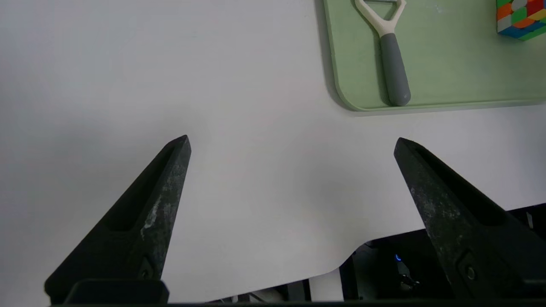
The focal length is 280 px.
(1) What's the minimum gripper opening that fits around the peeler handle? Round it.
Solution: I'd put it at 0.02 m.
(2) From the camera's point of view, which is nearer: the colourful puzzle cube or the peeler handle?
Solution: Should be the peeler handle.
(3) Estimate the actual length of the peeler handle. Round it.
Solution: 0.09 m, roughly.
